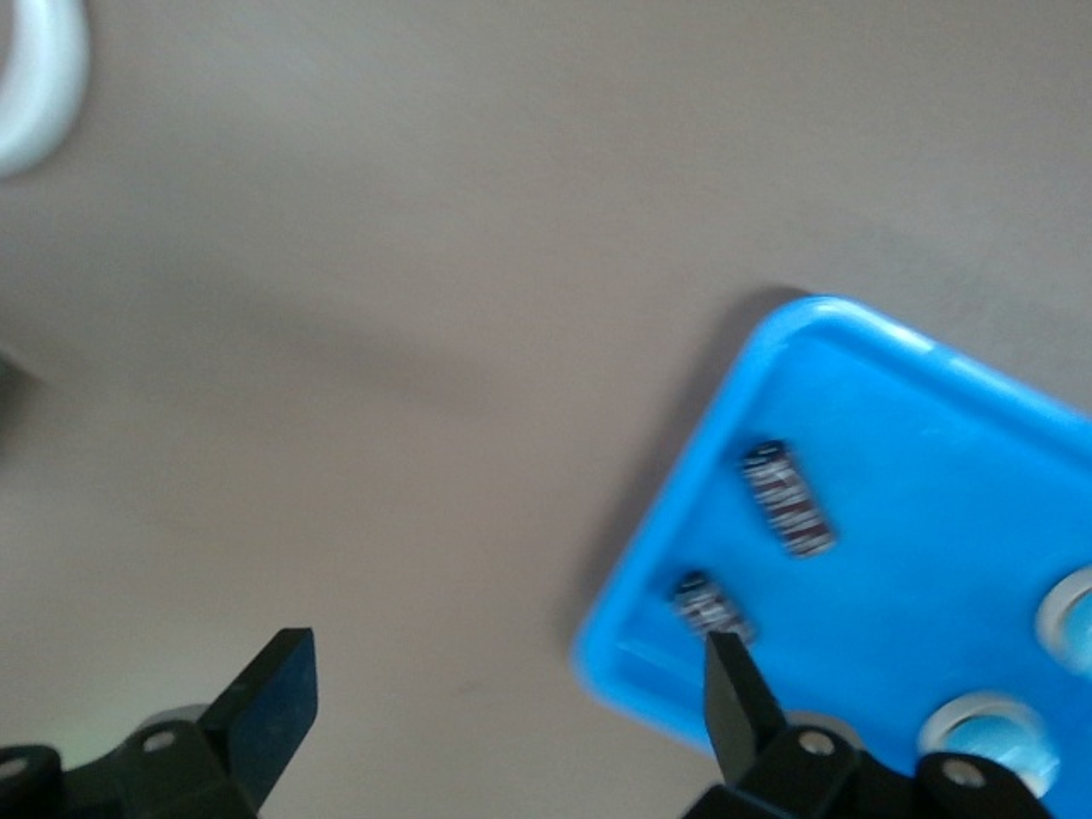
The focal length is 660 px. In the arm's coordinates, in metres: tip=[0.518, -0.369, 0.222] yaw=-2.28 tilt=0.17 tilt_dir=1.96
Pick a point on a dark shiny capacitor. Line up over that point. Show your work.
Dark shiny capacitor: at (778, 487)
Where the gripper would land: (563, 432)
Gap right in the image ≈ 0.115 m
Gap up in the image ≈ -0.022 m
Image right, in the arm's axes = (cos(yaw), sin(yaw)) = (cos(-2.28), sin(-2.28)) = (-0.651, -0.759)
Image up, in the arm's axes = (-sin(yaw), cos(yaw)) = (0.759, -0.651)
Move = gap right × image right + gap up × image up = 0.115 × (-0.651, -0.759) + (-0.022) × (0.759, -0.651) = (-0.092, -0.073) m
Goal = tip + move = (0.518, -0.369) + (-0.092, -0.073) = (0.426, -0.442) m
Length of the move = √((-0.092)² + (-0.073)²) = 0.117 m
Lined up before moving (within 0.02 m)? 0.117 ≥ 0.02, so no
